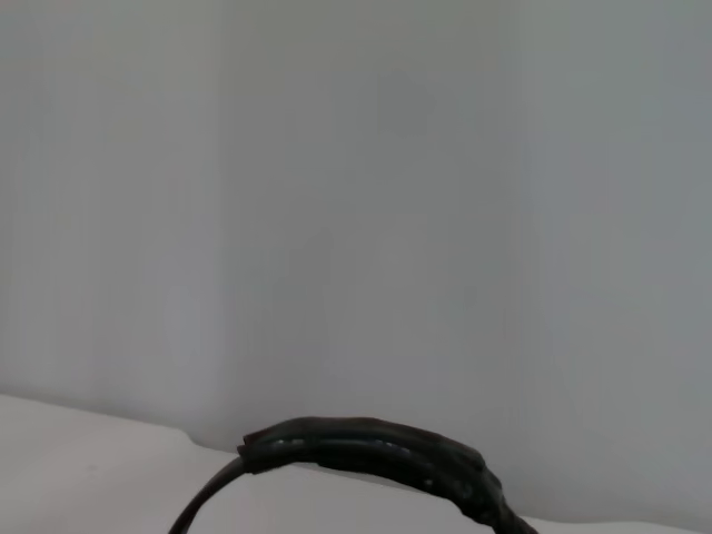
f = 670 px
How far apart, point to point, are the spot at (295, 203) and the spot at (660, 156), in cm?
27 cm
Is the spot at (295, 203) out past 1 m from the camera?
no
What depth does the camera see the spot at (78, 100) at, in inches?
26 in
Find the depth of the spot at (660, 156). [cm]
42 cm
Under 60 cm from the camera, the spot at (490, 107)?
yes
